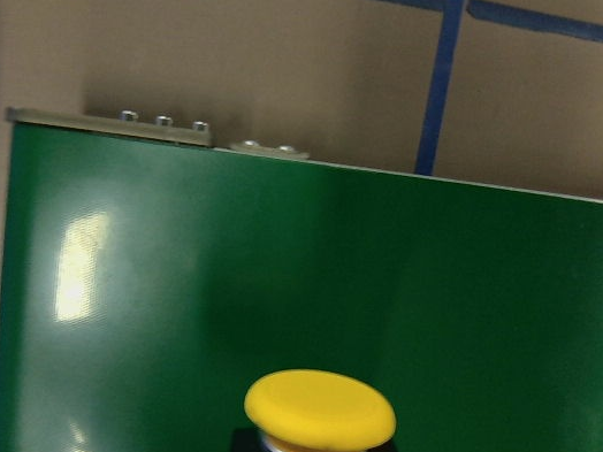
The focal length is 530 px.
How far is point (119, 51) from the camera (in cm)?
26.9
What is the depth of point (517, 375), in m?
0.239
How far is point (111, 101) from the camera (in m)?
0.272
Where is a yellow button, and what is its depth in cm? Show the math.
Location: (322, 415)
Endpoints: (244, 404), (395, 426)
Apparent size = √((395 - 244)² + (426 - 404)²) = 153 px
Physical size ≈ 3.9 cm
Depth = focal length × physical size / apparent size = 530 × 3.9 / 153 = 13.5 cm
